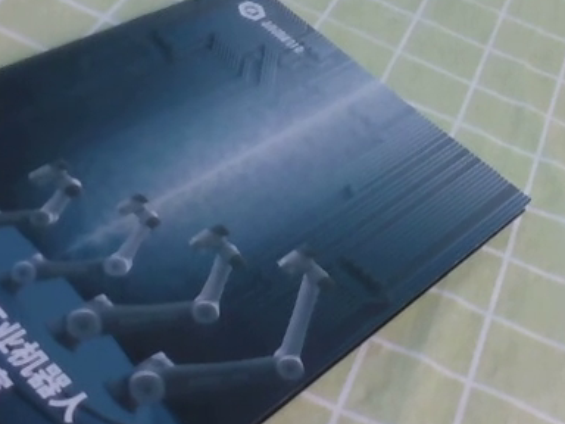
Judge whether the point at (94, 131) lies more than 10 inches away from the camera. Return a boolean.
true
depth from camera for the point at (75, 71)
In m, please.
0.444 meters
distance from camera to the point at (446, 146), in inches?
18.6 inches
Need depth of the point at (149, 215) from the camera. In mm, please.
394 millimeters
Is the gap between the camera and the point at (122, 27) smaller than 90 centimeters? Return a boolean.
true
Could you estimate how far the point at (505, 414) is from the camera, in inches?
14.5 inches
